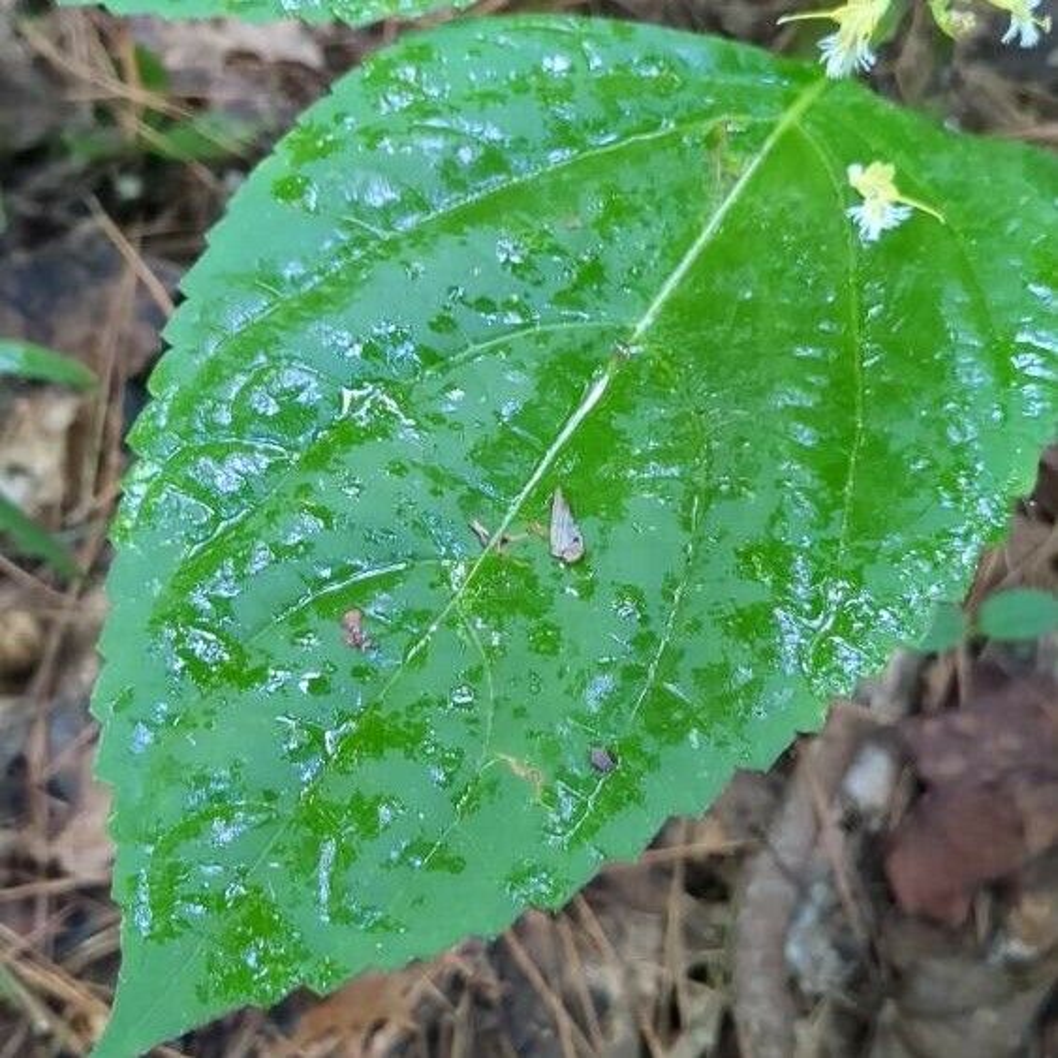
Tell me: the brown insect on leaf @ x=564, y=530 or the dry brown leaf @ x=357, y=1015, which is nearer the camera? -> brown insect on leaf
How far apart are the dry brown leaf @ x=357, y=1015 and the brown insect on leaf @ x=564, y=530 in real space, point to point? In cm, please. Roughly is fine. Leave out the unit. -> 12
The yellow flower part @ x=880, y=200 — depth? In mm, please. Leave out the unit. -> 261
